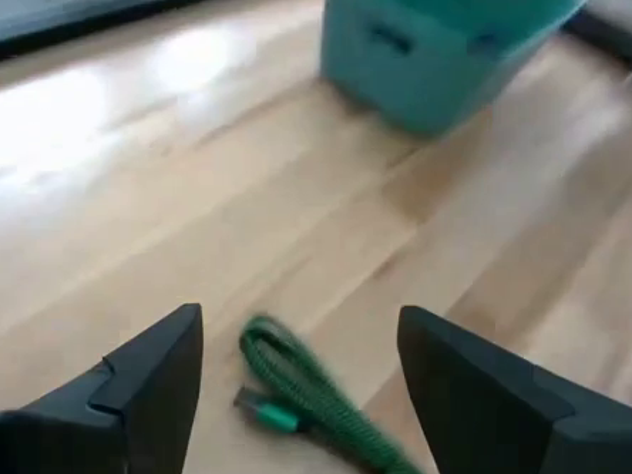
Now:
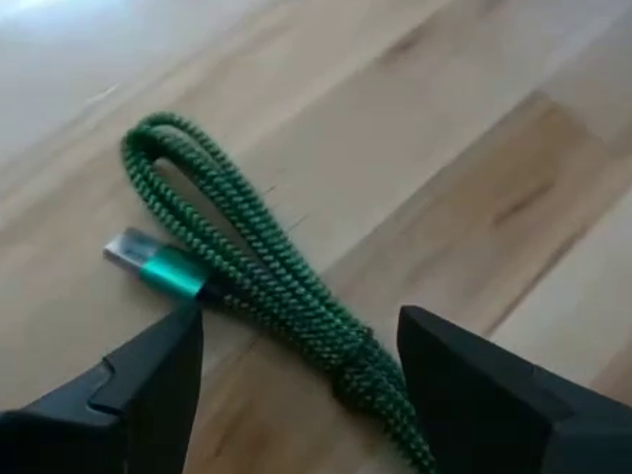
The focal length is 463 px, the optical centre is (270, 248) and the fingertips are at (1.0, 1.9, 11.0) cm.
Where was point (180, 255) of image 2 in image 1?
[281, 401]
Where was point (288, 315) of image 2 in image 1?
[348, 437]
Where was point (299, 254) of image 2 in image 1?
[348, 395]
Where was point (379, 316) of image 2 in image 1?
[403, 434]
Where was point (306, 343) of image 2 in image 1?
[361, 454]
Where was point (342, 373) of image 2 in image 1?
[384, 471]
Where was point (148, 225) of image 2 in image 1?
[255, 382]
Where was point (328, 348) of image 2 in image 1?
[375, 456]
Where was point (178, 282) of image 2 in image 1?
[282, 420]
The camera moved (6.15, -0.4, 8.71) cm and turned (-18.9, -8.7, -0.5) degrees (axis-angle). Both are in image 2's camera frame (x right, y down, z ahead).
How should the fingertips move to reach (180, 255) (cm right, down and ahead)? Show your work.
Same point in image 1: (281, 401)
Lens distortion: small
Corrected for the turn = (281, 401) rotated by (18.9, 8.7, 0.5) degrees = (350, 244)
Parallax in x = 350 − 180 = 170 px
Pixels from centre = 350 − 270 = 80 px
Depth = (focal length × move right − pixels from centre × move ahead) / parallax = (463 × 6.15 − 80 × 8.71) / 170 = (2847.45 − 696.8) / 170 = 2150.65 / 170 = 12.7 cm
Right of the camera = (x − centre x) × depth / focal length = (180 − 270) × 12.7 / 463 = -2.5 cm
Down from the camera = (y − centre y) × depth / focal length = (255 − 248) × 12.7 / 463 = 0.2 cm
Offset = (right, down, depth) − fingertips = (-2.5, 0.2, 12.7) − (1.0, 1.9, 11.0) = (-3.5, -1.7, 1.7) cm
Between the fingers? no
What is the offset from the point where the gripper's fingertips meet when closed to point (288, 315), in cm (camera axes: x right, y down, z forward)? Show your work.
Same point in image 1: (348, 437)
Lens distortion: small
Corrected for the turn = (348, 437) rotated by (18.9, 8.7, 0.5) degrees = (414, 279)
Parallax in x = 414 − 288 = 126 px
Pixels from centre = 414 − 270 = 144 px
Depth = (focal length × move right − pixels from centre × move ahead) / parallax = (463 × 6.15 − 144 × 8.71) / 126 = (2847.45 − 1254.24) / 126 = 1593.21 / 126 = 12.6 cm
Right of the camera = (x − centre x) × depth / focal length = (288 − 270) × 12.6 / 463 = 0.5 cm
Down from the camera = (y − centre y) × depth / focal length = (315 − 248) × 12.6 / 463 = 1.8 cm
Offset = (right, down, depth) − fingertips = (0.5, 1.8, 12.6) − (1.0, 1.9, 11.0) = (-0.5, -0.1, 1.6) cm
Between the fingers? no
